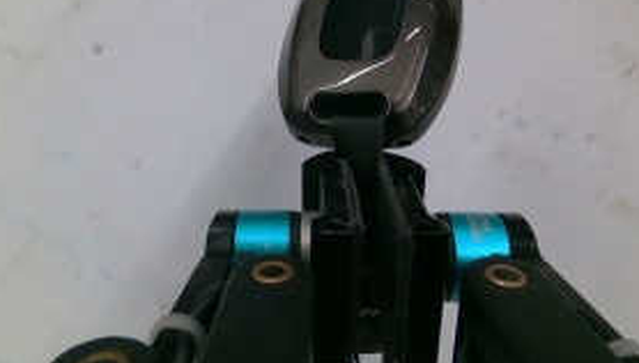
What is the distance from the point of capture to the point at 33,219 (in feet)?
0.753

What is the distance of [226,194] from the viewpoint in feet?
0.744

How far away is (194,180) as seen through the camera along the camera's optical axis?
0.230 metres

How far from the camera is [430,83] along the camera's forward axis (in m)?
0.111

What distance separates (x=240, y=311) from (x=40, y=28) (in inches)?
10.29

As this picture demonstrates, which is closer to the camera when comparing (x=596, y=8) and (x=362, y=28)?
(x=362, y=28)

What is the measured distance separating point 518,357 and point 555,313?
0.035ft

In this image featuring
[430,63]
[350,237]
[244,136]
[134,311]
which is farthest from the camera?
[244,136]

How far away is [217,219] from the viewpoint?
0.088 metres

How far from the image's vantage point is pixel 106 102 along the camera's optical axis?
0.245 metres

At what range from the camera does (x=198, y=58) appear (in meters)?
0.249

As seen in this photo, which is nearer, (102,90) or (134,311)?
(134,311)

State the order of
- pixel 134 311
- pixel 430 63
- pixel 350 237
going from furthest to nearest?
1. pixel 134 311
2. pixel 430 63
3. pixel 350 237

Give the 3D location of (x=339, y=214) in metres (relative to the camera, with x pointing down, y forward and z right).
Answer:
(0.006, 0.088, 0.003)

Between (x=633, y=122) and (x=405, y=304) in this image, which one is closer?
(x=405, y=304)

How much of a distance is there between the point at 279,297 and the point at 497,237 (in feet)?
0.128

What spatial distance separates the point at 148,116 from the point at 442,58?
6.73 inches

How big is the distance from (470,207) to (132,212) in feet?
0.496

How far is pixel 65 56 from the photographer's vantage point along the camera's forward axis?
0.839 feet

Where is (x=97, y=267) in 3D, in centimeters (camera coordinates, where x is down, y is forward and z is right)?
(3.8, 22.1, -9.9)

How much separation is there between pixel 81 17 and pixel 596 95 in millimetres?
261

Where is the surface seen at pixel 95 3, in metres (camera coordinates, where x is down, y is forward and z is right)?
(-0.096, 0.264, -0.121)

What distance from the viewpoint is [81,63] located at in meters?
0.254
